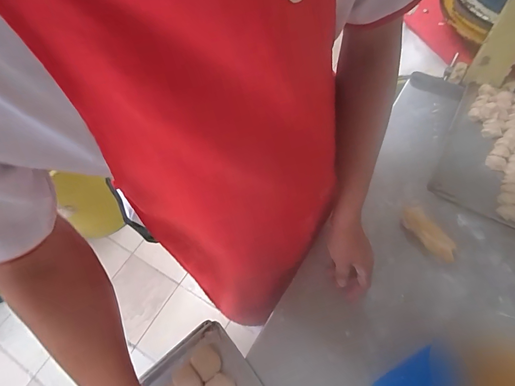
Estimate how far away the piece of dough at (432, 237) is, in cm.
58.1
